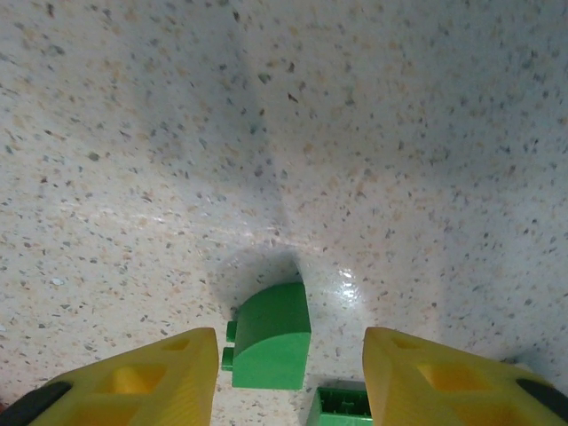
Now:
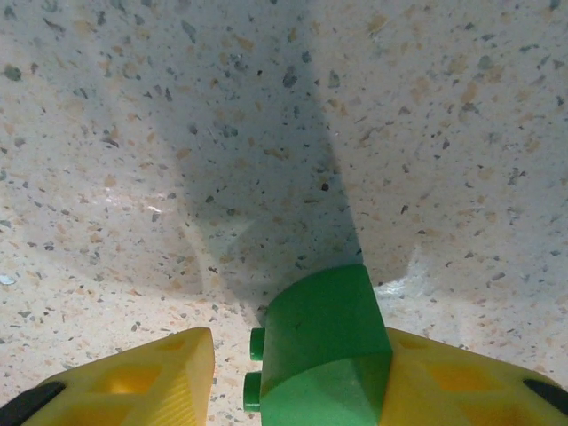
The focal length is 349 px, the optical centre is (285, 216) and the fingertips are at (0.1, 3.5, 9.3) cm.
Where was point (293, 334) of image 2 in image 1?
[254, 325]
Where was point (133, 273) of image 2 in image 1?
[148, 281]
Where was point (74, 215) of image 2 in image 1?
[115, 241]
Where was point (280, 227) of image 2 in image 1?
[248, 255]
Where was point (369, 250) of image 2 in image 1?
[304, 273]
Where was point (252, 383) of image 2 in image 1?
[228, 354]
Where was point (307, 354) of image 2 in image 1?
[263, 335]
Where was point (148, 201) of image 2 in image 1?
[165, 235]
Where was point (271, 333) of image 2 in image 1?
[240, 325]
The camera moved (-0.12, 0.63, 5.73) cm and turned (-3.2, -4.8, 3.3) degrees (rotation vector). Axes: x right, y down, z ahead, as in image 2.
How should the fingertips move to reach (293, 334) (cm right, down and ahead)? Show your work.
Match in image 1: (254, 325)
Lens distortion: small
Corrected for the turn = (254, 325) rotated by (3.2, 4.8, -3.3) degrees = (289, 304)
Disparity in y = 304 - 334 = -30 px
Pixels from centre = 304 - 216 = 88 px
Depth = (focal length × move down - pixels from centre × move ahead) / disparity = (349 × 0.63 - 88 × 5.73) / (-30) = (219.87 - 504.24) / (-30) = -284.37 / (-30) = 9.5 cm
Right of the camera = (x - centre x) × depth / focal length = (293 - 285) × 9.5 / 349 = 0.2 cm
Down from the camera = (y - centre y) × depth / focal length = (334 - 216) × 9.5 / 349 = 3.2 cm
Offset = (right, down, depth) - fingertips = (0.2, 3.2, 9.5) - (0.1, 3.5, 9.3) = (0.1, -0.3, 0.2) cm
Between the fingers? yes
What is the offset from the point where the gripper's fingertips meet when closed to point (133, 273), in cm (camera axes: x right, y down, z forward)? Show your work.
Match in image 1: (148, 281)
Lens distortion: small
Corrected for the turn = (148, 281) rotated by (3.2, 4.8, -3.3) degrees = (185, 266)
Disparity in x = 185 - 133 = 52 px
Pixels from centre = 185 - 285 = -100 px
Depth = (focal length × move right - pixels from centre × move ahead) / disparity = (349 × (-0.12) - (-100) × 5.73) / 52 = (-41.88 - (-573)) / 52 = 531.12 / 52 = 10.2 cm
Right of the camera = (x - centre x) × depth / focal length = (133 - 285) × 10.2 / 349 = -4.4 cm
Down from the camera = (y - centre y) × depth / focal length = (273 - 216) × 10.2 / 349 = 1.7 cm
Offset = (right, down, depth) - fingertips = (-4.4, 1.7, 10.2) - (0.1, 3.5, 9.3) = (-4.5, -1.8, 0.9) cm
Between the fingers? no
